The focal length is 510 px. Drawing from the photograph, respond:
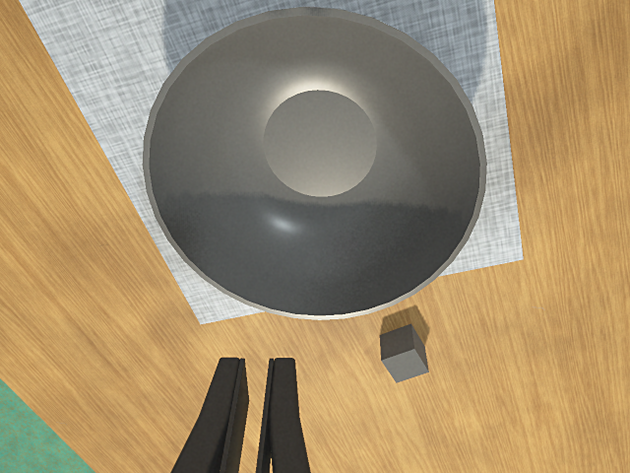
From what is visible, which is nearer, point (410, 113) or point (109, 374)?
point (410, 113)

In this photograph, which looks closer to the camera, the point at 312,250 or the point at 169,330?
the point at 312,250

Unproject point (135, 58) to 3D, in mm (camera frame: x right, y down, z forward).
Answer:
(-93, -92, 268)

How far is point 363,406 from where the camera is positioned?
40.4cm

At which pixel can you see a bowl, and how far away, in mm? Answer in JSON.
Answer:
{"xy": [314, 163], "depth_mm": 289}

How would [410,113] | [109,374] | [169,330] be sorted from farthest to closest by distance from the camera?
[109,374] > [169,330] > [410,113]

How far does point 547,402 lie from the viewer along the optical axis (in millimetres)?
389

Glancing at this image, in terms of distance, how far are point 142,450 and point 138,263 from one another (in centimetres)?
20.7

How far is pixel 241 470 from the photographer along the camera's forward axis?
461 millimetres

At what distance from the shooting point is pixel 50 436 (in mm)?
1850

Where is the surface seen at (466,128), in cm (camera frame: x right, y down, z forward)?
(6.9, -4.9, 23.0)

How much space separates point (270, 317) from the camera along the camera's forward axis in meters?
0.360

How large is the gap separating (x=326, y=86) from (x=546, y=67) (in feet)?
0.370

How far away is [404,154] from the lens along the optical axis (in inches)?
10.93

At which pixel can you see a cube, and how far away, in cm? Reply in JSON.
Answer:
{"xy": [404, 354], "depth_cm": 33.8}

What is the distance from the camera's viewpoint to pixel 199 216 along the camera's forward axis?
10.93 inches

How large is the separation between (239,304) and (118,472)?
0.244 m

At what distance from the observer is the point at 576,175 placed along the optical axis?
0.288m

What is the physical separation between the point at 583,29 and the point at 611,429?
0.316m
